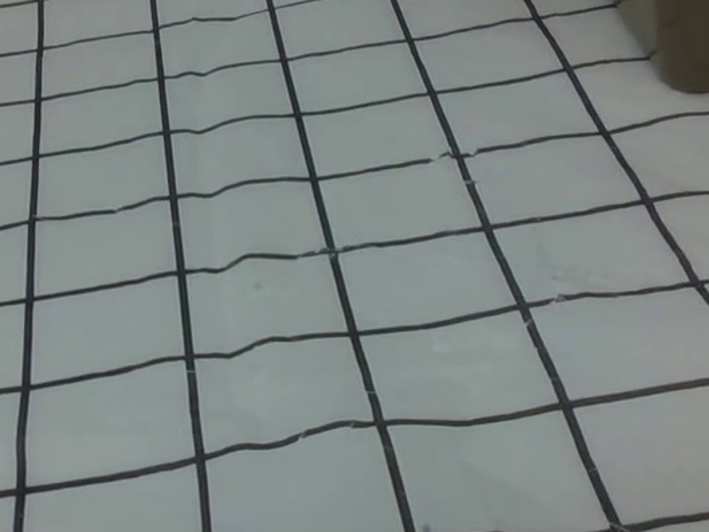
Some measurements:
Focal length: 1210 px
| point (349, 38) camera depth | 45.9 cm |
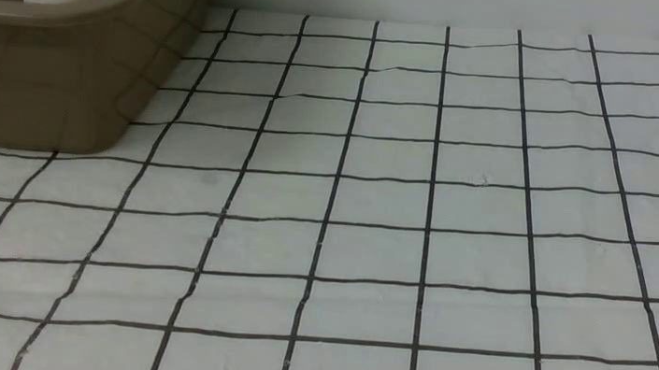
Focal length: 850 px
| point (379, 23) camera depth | 58.6 cm |
